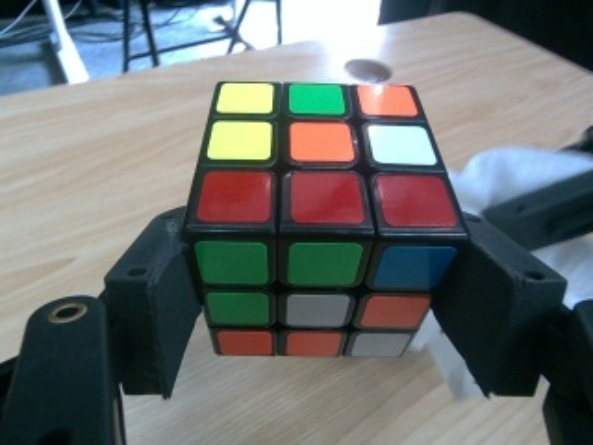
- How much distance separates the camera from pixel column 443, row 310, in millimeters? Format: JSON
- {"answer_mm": 86}
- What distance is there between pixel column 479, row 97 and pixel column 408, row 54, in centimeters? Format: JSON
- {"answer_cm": 9.7}
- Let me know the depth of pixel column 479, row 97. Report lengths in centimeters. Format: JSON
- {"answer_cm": 40.7}
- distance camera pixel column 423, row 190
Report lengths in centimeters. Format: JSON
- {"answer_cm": 8.1}
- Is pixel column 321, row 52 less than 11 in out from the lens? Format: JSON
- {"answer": false}
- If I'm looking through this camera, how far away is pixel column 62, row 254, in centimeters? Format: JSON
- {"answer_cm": 22.6}
